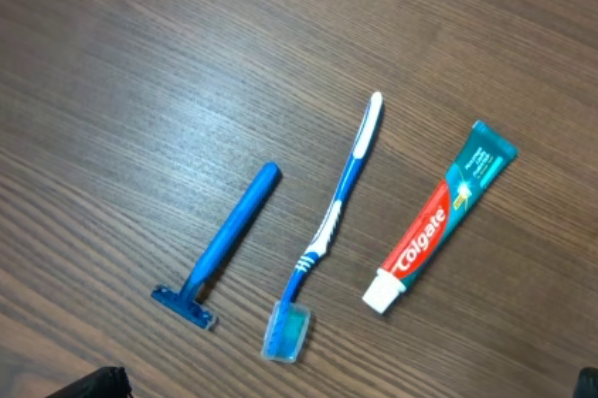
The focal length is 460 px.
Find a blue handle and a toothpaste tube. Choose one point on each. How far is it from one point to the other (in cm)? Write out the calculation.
Blue handle: pixel (260, 189), depth ≈ 29.5 cm
Toothpaste tube: pixel (486, 155), depth ≈ 30.6 cm
Difference across the image ≈ 15.0 cm
Depth difference = 30.6 - 29.5 = 1.1 cm
Straight-line distance = √(difference across the image² + depth difference²) = √(15.0² + 1.1²) = 15.0 cm
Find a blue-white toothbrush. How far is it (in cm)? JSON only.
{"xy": [288, 325], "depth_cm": 28.4}
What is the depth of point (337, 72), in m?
0.318
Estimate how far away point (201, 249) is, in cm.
29.9
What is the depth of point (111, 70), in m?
0.311
